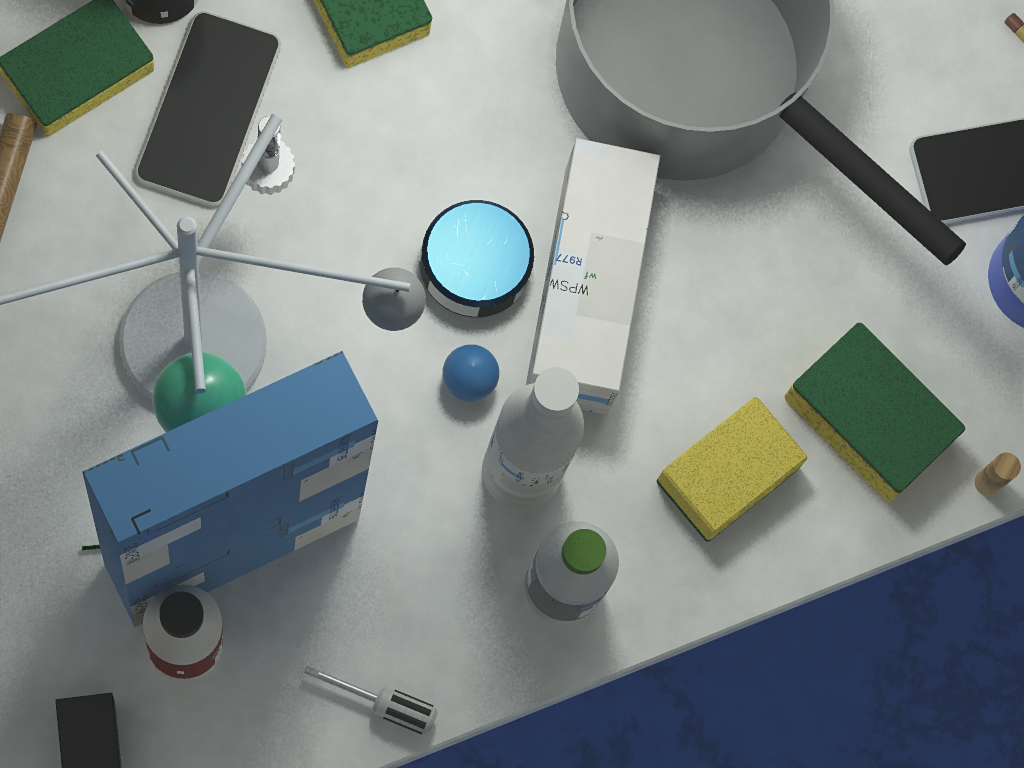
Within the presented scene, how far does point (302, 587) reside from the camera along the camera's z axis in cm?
197.2

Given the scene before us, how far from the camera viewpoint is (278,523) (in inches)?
73.13

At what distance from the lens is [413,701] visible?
1939mm

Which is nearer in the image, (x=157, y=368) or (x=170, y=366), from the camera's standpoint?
(x=170, y=366)

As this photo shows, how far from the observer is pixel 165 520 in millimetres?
1680

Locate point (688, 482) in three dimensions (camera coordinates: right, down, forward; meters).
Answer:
(0.131, 0.073, 1.986)

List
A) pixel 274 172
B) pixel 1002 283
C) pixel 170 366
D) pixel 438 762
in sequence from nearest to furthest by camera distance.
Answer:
pixel 170 366, pixel 274 172, pixel 1002 283, pixel 438 762

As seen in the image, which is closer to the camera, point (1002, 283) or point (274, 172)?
point (274, 172)

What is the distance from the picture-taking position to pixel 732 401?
2042 mm

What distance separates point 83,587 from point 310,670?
0.177 m

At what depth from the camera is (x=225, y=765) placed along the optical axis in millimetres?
1932

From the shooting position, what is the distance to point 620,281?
1.986 meters

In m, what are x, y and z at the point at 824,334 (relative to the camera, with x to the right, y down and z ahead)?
(0.240, -0.038, 2.064)

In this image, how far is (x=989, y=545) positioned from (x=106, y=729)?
4.120 feet

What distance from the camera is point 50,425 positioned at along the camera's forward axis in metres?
1.986

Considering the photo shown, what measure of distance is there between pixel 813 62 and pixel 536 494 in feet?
1.304

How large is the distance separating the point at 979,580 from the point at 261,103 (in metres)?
1.123
